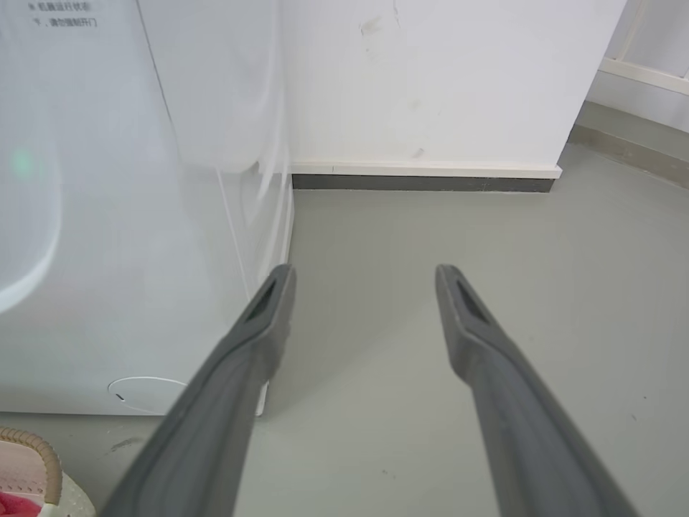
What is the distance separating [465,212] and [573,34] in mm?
418

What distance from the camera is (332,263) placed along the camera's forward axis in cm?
73.2

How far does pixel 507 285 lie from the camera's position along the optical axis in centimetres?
68.1

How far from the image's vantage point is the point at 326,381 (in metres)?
0.542

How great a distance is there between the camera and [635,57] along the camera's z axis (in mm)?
1074

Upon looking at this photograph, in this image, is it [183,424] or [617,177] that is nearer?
[183,424]

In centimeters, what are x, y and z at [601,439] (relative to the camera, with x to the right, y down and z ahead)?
(35.7, 25.2, 46.8)

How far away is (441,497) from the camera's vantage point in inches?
16.85

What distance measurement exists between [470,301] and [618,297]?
0.754 metres

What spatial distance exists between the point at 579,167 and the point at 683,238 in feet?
1.112

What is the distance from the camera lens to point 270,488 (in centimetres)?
43.9

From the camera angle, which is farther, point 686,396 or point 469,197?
point 469,197

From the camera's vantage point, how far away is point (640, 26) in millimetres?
1023

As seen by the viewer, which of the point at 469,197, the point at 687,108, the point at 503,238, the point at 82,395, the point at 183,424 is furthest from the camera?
the point at 687,108

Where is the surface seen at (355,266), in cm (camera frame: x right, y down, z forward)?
(2.3, 1.5, 72.5)

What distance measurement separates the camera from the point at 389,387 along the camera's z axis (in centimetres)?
53.3

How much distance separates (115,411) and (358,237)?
0.523 metres

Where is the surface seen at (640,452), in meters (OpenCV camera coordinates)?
(0.406, 0.266, 0.456)

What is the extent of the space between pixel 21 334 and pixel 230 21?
35.1cm

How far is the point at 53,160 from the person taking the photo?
0.215 metres

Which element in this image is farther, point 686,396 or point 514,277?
point 514,277

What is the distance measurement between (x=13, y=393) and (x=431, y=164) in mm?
852

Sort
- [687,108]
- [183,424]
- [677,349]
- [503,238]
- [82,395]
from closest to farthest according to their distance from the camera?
[183,424]
[82,395]
[677,349]
[503,238]
[687,108]
